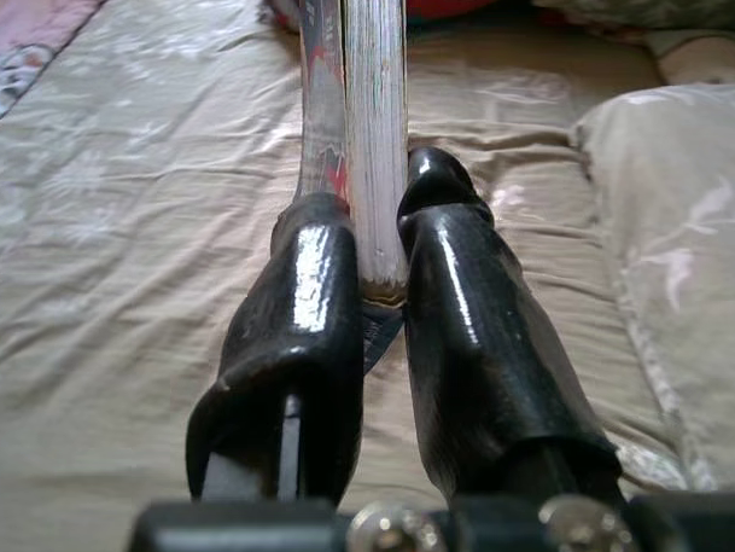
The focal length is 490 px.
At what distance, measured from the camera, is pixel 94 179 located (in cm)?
60.6

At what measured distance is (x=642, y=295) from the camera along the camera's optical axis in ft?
1.439

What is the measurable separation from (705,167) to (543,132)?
0.737 feet

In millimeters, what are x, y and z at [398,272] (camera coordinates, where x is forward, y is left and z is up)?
(77, -5, 1)

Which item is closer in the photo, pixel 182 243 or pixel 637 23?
pixel 182 243

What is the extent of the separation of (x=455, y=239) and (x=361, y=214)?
1.7 cm

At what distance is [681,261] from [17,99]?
0.890 meters

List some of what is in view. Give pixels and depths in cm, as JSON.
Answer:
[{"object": "page block", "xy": [374, 132], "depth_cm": 8.0}]

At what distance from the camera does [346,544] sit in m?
0.051

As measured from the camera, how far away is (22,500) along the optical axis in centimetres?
37.1

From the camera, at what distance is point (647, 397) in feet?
1.370

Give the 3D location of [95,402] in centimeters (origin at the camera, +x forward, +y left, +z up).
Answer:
(41.9, 24.1, -11.3)

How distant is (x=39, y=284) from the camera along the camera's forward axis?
1.642 ft

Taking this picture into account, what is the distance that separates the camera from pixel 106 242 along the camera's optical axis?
0.539m

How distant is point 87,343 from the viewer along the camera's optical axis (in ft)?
1.493

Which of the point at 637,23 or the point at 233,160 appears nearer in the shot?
the point at 233,160

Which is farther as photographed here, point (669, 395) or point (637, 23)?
point (637, 23)

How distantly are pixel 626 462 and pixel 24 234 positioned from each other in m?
0.656
